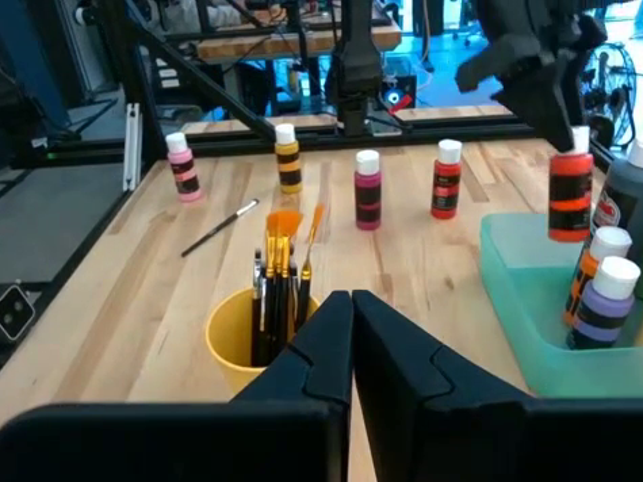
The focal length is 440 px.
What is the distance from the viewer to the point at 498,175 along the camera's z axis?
658 millimetres

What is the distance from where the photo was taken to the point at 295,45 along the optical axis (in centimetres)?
161.0

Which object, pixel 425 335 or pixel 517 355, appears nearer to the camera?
pixel 425 335

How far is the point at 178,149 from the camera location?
61.3 cm

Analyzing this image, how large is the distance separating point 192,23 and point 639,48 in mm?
3938

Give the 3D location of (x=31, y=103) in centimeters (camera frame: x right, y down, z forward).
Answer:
(-48.9, -23.2, 72.6)

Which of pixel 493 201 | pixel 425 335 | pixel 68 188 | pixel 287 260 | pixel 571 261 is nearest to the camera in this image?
pixel 425 335

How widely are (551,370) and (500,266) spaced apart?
107mm

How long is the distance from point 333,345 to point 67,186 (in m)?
2.996

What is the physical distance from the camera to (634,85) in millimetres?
2340

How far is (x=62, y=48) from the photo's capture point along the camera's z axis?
11.087 feet

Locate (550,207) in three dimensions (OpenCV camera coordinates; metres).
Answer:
(0.202, -0.029, 0.387)

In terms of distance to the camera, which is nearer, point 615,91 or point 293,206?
point 293,206

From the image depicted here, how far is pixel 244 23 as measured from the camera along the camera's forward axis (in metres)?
1.774

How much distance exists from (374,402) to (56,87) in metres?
4.180

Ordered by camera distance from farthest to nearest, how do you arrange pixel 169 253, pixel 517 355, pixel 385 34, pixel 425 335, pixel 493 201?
pixel 385 34 > pixel 493 201 > pixel 169 253 > pixel 517 355 > pixel 425 335

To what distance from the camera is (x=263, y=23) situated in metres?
1.694

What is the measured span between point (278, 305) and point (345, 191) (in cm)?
36.2

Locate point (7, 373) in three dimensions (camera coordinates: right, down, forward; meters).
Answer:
(-0.296, 0.125, 0.408)

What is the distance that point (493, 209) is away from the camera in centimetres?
58.6

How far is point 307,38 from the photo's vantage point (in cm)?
158.7

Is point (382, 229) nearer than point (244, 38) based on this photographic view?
Yes

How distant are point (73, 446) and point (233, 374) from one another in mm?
235
